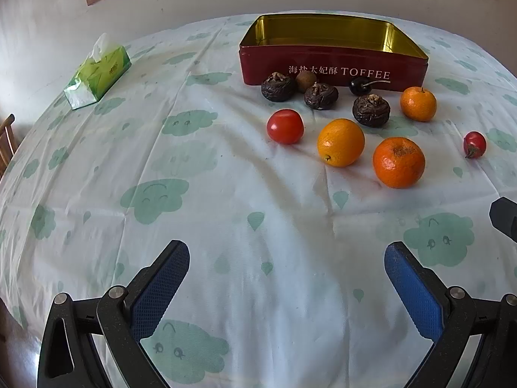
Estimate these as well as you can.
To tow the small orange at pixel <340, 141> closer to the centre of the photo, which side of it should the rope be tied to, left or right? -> left
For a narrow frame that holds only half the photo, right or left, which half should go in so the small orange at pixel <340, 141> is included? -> right
